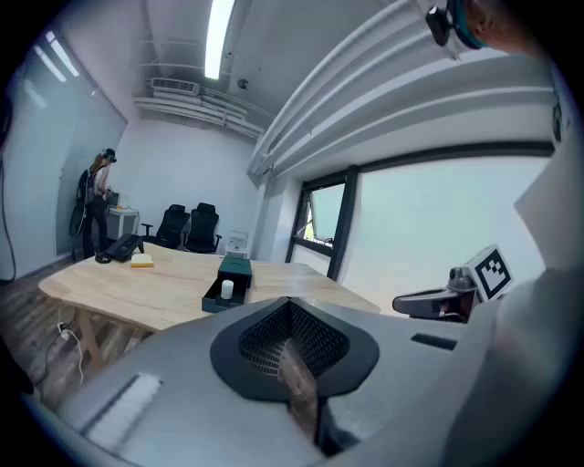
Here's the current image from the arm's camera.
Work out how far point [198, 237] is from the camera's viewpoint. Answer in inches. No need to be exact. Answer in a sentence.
The depth at point [198, 237] is 89 inches.
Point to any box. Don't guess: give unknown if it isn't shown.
[232, 272]
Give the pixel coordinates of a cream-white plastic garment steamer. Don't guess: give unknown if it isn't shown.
unknown
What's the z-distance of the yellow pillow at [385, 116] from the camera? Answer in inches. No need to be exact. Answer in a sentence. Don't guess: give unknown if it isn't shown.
unknown
